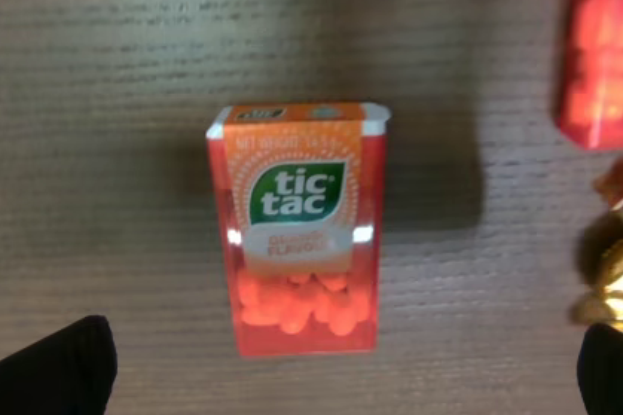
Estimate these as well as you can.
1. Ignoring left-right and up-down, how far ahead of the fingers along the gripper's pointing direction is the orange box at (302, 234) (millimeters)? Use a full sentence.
For the fingertips to be even with the orange box at (302, 234), the arm must advance 20 millimeters.
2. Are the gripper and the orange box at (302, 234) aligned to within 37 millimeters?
Yes.
